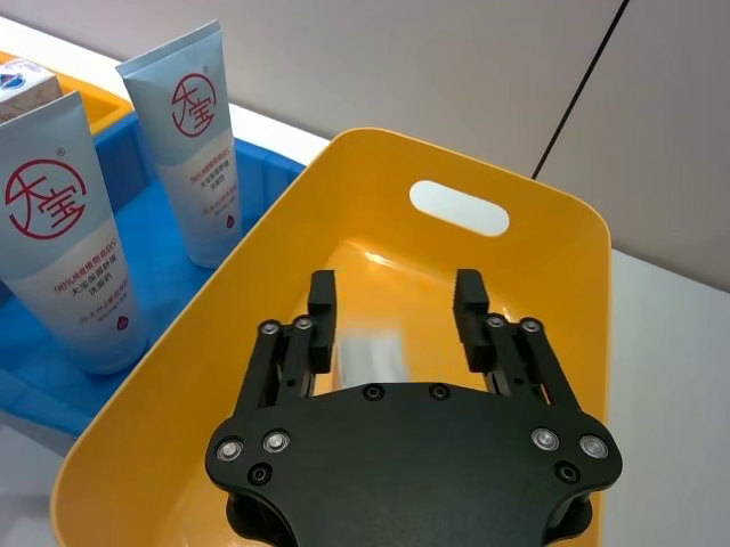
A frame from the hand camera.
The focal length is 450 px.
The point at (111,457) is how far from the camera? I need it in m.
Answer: 0.178
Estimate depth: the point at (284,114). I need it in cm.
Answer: 50.2
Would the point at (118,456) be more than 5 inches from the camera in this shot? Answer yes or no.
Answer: yes
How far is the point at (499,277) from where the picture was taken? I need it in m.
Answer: 0.357
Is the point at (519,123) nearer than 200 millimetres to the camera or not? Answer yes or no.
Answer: no
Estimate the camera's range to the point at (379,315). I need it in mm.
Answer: 358
